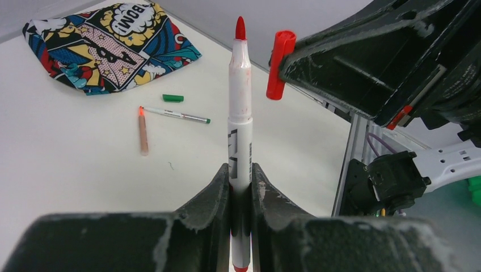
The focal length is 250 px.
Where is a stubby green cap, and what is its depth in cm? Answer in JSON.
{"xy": [169, 97], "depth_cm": 49.3}
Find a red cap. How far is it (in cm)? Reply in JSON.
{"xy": [285, 41], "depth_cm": 13.7}
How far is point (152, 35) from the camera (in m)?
0.545
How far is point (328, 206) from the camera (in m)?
0.486
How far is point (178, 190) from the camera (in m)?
0.406
